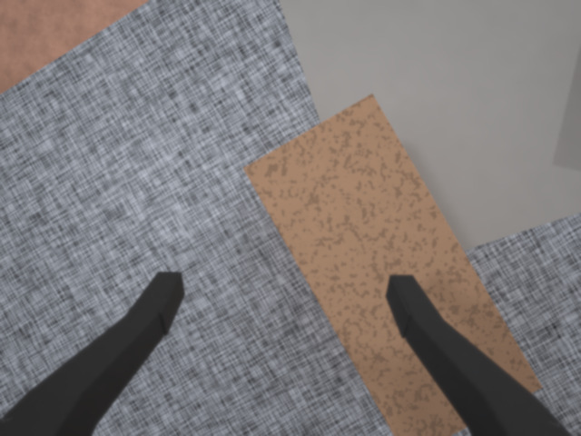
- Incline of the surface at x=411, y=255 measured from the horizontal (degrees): 0 degrees
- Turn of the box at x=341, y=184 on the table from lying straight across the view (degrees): 60 degrees
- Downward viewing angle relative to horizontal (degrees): 88 degrees
